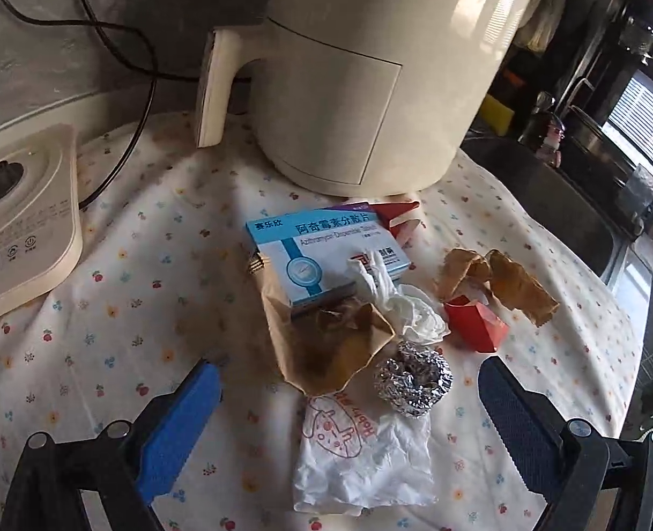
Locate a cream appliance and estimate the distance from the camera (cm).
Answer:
(375, 71), 19.6 cm

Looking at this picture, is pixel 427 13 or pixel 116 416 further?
pixel 427 13

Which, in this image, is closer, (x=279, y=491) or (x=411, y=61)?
(x=279, y=491)

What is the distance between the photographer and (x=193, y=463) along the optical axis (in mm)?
141

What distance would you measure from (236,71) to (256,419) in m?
0.25

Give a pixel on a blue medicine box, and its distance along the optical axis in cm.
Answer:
(327, 248), 21.8 cm

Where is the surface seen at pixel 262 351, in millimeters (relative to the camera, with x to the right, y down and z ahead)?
(-38, 50, 188)

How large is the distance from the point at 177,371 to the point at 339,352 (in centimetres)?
9.6

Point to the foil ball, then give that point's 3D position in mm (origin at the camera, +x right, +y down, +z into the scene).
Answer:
(414,380), at (46, 61, 164)

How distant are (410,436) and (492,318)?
0.10m

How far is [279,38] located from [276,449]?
280mm

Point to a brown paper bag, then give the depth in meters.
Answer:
[329,345], 0.174 meters

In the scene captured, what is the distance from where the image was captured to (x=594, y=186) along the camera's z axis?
505 mm

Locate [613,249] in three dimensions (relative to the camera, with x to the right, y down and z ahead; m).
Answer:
(0.498, -0.031, 0.414)

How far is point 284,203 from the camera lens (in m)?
0.28

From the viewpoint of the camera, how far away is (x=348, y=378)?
15.4 cm

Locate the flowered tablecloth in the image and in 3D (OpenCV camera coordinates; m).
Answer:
[96, 334], at (-0.146, 0.042, 0.168)

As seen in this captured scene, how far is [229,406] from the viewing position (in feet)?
0.54

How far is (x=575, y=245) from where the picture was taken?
0.52 meters

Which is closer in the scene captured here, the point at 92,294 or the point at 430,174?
the point at 92,294

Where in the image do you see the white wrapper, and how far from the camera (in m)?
(364,457), 0.156 m

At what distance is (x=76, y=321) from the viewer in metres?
0.17

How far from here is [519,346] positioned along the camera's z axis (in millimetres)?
234
